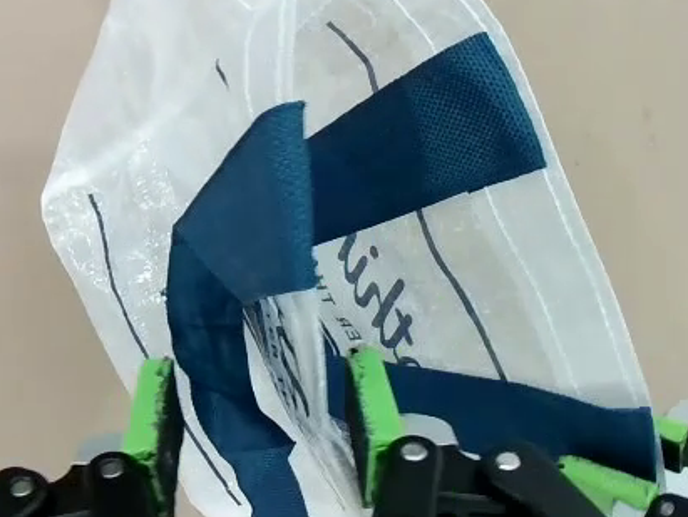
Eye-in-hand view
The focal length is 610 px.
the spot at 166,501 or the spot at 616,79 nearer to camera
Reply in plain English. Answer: The spot at 166,501 is nearer.
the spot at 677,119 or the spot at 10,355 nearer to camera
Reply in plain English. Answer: The spot at 10,355 is nearer.
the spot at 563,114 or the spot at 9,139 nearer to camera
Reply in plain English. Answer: The spot at 9,139 is nearer.
